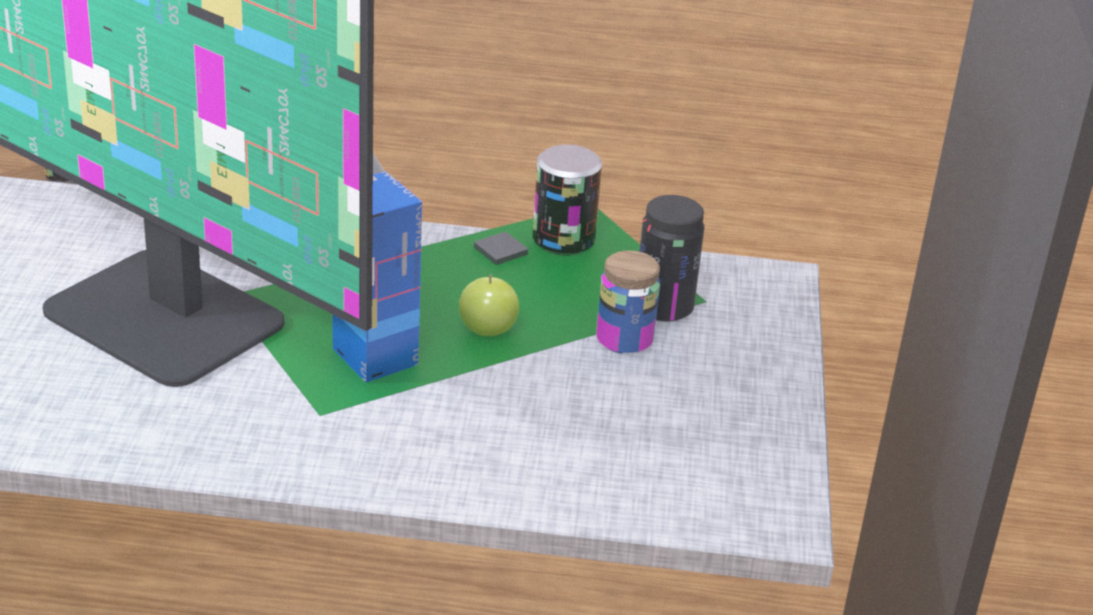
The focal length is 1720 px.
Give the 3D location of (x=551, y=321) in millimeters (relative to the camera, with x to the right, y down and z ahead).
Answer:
(6, 15, 1885)

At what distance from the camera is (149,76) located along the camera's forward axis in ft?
5.498

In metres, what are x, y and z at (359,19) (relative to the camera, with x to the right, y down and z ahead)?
(-0.159, -0.244, 1.465)

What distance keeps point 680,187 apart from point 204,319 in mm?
2264

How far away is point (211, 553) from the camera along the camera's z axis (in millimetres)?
2848

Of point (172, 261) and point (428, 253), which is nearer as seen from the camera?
point (172, 261)

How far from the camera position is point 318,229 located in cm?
161.6

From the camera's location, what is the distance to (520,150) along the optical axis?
160.44 inches

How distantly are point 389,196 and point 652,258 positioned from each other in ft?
0.982

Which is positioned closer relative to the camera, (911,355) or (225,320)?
(225,320)

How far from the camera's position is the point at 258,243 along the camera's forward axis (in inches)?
66.19

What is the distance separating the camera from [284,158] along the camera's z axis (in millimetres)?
1602

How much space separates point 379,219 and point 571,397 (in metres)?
0.277

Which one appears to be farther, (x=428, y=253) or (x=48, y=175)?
(x=48, y=175)

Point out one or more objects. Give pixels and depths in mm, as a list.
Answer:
- can (567, 199): 1953 mm
- box (389, 287): 1722 mm

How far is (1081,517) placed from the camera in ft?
10.055

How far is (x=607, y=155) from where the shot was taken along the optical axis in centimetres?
407.9

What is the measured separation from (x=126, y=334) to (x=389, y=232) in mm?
322
